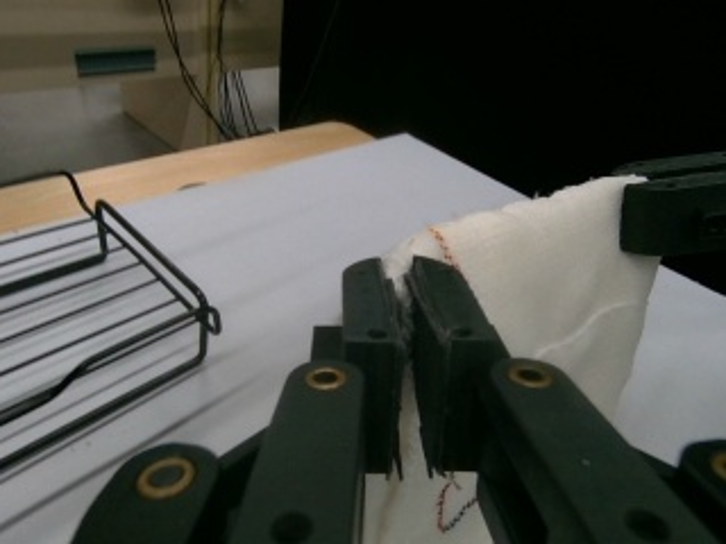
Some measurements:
[INFO] lens-to-spot at pixel <325, 82> distance: 138 cm
[INFO] farther from camera (the cloth at <556, 284> vs the spot at pixel <100, 418>): The spot at pixel <100, 418>
[INFO] the spot at pixel <289, 345> observed depth: 28 cm
